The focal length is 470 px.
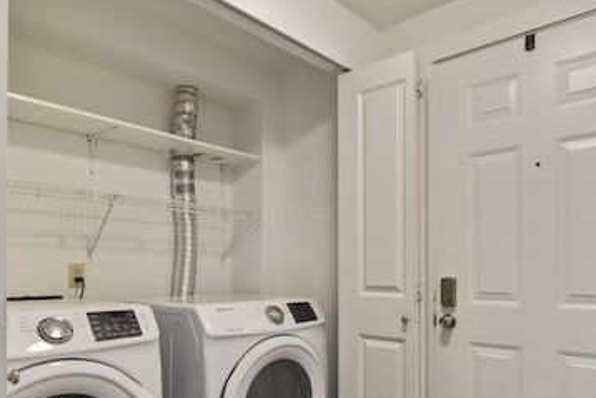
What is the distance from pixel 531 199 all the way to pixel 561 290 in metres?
0.38

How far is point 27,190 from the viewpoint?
2138mm

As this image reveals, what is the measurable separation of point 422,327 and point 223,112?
1822mm

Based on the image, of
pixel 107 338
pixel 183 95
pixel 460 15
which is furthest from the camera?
pixel 183 95

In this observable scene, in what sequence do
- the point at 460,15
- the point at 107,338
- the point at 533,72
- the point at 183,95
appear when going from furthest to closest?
the point at 183,95 → the point at 460,15 → the point at 533,72 → the point at 107,338

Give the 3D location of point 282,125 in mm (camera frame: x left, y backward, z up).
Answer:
(79, -2993, 433)

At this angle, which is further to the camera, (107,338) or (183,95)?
(183,95)

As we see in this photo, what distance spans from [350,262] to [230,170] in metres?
1.12

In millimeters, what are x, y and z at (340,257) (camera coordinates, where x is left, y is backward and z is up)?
(-213, -2246, -287)

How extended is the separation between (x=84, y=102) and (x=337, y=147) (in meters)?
1.24

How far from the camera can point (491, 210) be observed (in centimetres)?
191

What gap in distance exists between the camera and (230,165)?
9.75 feet

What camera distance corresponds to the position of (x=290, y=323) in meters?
2.07

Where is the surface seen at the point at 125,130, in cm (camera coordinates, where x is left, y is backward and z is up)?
(77, -233, 30)

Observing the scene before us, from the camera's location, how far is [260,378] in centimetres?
203

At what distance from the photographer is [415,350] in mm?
1902

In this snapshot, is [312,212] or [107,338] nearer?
[107,338]

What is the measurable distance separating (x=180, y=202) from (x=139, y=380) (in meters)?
1.16

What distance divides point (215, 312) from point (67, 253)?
0.88 metres

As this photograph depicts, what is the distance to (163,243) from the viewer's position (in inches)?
104

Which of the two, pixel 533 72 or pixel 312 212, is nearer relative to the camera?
pixel 533 72

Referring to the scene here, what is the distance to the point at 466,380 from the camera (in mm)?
1885

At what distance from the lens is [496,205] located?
1.89 meters
